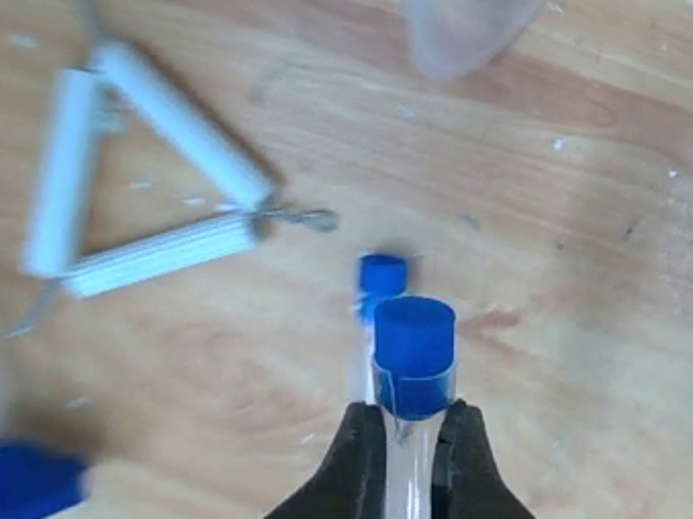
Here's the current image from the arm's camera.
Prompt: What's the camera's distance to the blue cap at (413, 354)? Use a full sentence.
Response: The blue cap at (413, 354) is at a depth of 13.2 centimeters.

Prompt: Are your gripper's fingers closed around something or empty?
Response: They appear to be closed around a clear tube.

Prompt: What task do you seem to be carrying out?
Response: I seem to be picking up or moving a small clear tube with my gripper.

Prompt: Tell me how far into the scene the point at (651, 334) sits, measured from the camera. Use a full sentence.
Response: The z-distance from the camera to the point at (651, 334) is 22.3 centimeters.

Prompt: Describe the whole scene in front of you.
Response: I am looking down at a light wooden surface with small specks on it, and my dark gripper fingers are around a clear tube with a blue top. A triangle of three pale rods joined by twisted wire lies at the upper left, and another blue-topped item is just beyond the tube. Part of a translucent object shows at the top edge, and something blue is cut off at the lower left.

